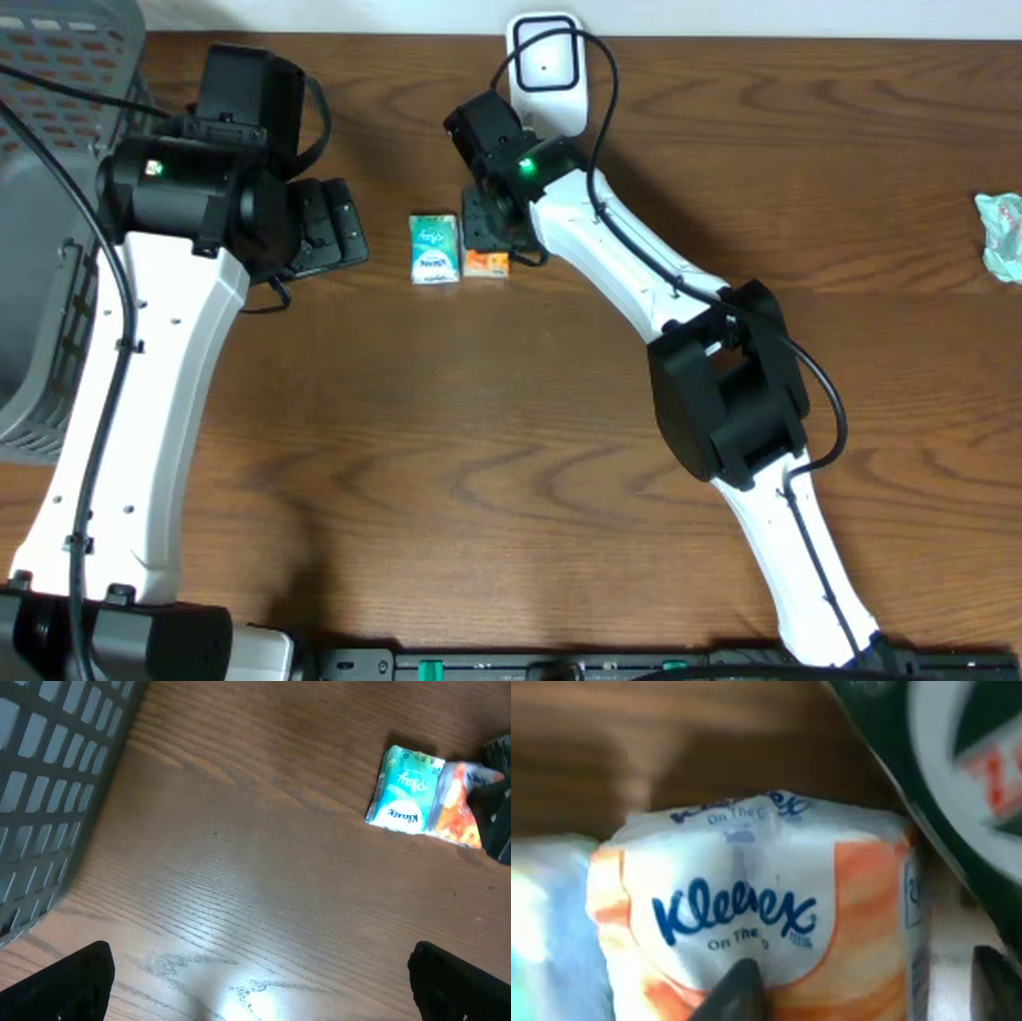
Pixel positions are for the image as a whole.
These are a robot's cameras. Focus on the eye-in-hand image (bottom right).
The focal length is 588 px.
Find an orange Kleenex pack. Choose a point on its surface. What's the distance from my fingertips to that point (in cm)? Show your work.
Where the fingertips would meet: at (853, 1007), depth ~ 9.5 cm
Orange Kleenex pack: at (762, 950), depth ~ 9.2 cm
Ahead = object depth - fingertip depth = 9.2 - 9.5 = -0.3 cm
Right of the fingertips ~ -1.4 cm
Down from the fingertips ~ -1.0 cm
Straight-line distance = sqrt(ahead**2 + right**2 + down**2) = sqrt((-0.3)**2 + (-1.4)**2 + (-1.0)**2) = 1.7 cm
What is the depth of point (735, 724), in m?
0.111
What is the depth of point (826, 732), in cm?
10.9
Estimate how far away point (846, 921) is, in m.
0.091
